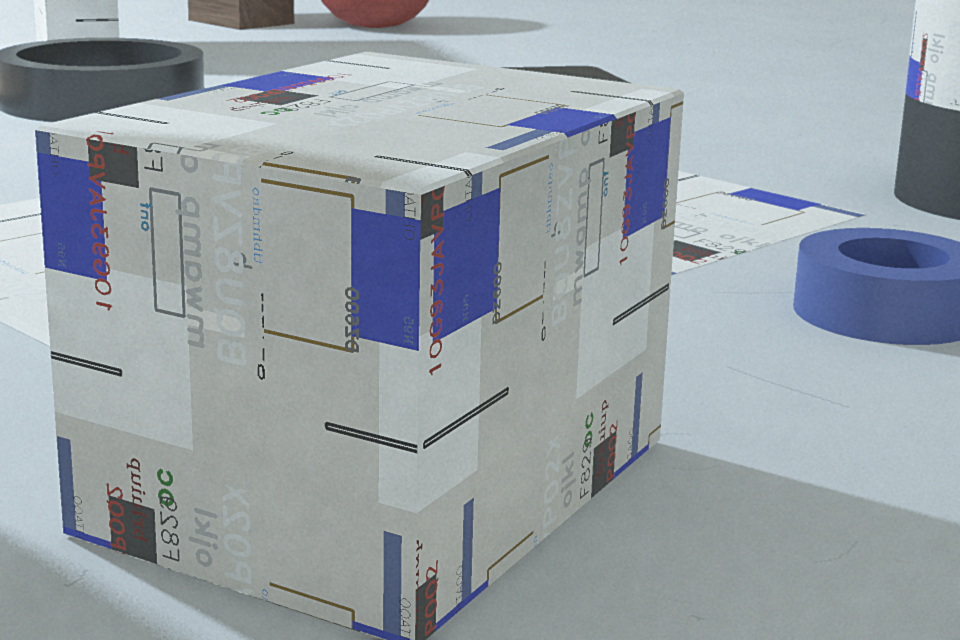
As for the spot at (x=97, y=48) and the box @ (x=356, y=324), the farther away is the spot at (x=97, y=48).
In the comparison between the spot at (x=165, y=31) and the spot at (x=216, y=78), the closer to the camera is the spot at (x=216, y=78).
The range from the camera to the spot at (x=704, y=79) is 83.0 cm.
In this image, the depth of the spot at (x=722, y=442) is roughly 35.9 cm.
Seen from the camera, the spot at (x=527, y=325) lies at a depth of 28.3 cm.
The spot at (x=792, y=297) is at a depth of 46.6 cm.
